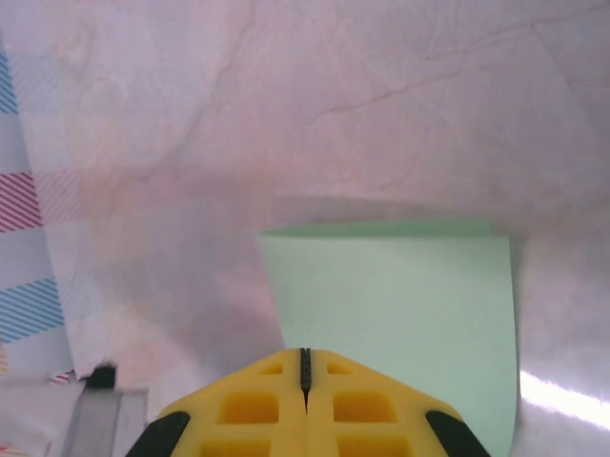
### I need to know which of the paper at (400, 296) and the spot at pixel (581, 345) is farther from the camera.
the paper at (400, 296)

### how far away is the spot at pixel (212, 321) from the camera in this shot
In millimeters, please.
about 246 mm

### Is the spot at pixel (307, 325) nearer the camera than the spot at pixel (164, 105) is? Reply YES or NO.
YES

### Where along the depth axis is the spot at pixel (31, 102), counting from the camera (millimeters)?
about 454 mm

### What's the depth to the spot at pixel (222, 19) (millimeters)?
about 178 mm

